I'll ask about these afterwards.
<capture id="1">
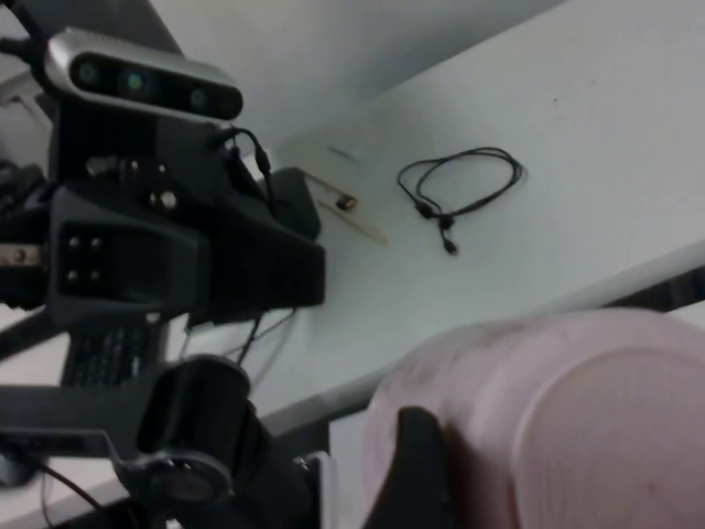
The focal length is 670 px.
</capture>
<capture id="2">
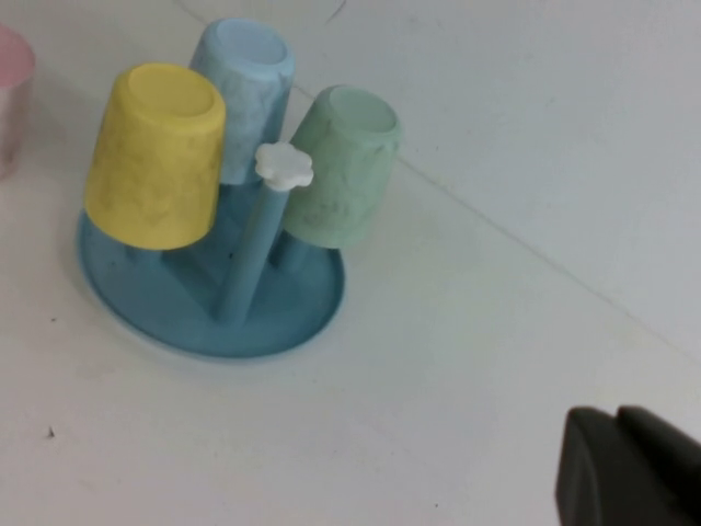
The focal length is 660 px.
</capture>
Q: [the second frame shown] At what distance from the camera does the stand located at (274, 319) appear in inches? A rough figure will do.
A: 18 inches
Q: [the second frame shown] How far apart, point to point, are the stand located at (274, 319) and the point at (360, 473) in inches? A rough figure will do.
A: 5 inches
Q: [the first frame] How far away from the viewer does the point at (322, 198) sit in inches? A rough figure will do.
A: 37 inches
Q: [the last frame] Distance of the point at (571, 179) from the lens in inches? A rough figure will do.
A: 23 inches
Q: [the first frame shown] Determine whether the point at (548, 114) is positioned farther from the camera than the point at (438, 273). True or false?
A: true
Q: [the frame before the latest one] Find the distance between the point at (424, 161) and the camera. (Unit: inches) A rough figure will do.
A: 36 inches
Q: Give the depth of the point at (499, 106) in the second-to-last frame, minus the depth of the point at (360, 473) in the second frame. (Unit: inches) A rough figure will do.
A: 20 inches
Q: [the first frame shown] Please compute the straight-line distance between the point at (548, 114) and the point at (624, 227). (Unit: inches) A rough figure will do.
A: 10 inches
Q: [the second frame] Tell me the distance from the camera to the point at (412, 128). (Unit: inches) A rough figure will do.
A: 25 inches
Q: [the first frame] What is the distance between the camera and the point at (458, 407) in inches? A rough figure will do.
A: 4 inches
